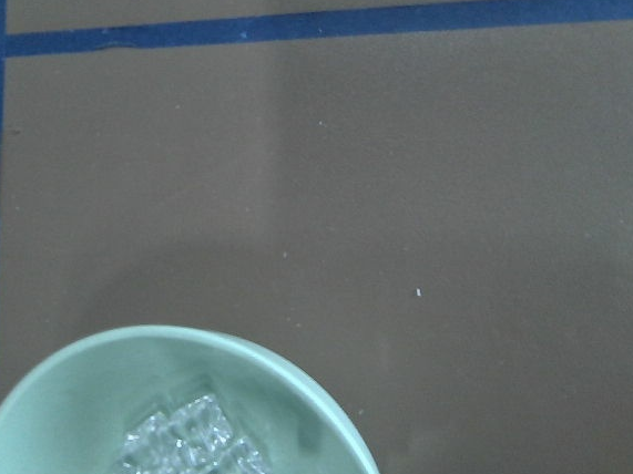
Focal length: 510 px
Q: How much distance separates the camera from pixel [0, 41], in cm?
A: Its depth is about 22.0 centimeters.
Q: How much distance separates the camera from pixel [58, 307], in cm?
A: Its depth is about 21.3 centimeters.
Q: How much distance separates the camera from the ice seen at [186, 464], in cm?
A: Its depth is about 19.0 centimeters.
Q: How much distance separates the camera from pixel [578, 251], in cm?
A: Its depth is about 17.8 centimeters.
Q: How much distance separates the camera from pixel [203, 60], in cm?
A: Its depth is about 20.4 centimeters.
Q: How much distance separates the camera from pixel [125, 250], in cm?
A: Its depth is about 20.8 centimeters.
